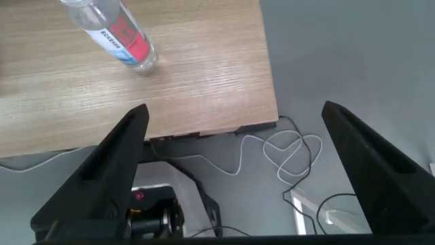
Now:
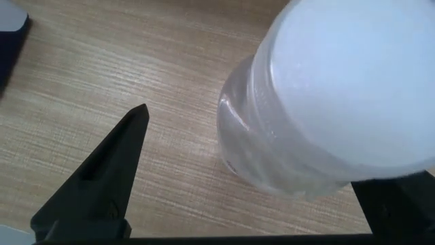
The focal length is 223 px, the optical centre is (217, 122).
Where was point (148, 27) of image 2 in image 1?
[55, 13]
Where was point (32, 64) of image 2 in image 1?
out of view
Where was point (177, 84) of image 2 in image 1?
[88, 39]
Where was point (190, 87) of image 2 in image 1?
hidden
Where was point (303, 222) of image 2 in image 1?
[186, 83]
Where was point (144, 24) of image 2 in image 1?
[52, 12]
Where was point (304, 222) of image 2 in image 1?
[186, 83]
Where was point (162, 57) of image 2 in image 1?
[72, 27]
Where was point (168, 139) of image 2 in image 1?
[96, 72]
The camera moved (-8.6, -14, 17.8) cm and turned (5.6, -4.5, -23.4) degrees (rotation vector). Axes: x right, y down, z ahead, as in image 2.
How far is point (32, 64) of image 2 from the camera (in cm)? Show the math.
Match in image 1: out of view, so can't triangulate
Depth: about 25.3 cm
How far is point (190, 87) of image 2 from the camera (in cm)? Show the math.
Match in image 1: hidden, so can't triangulate
Depth: about 24.6 cm
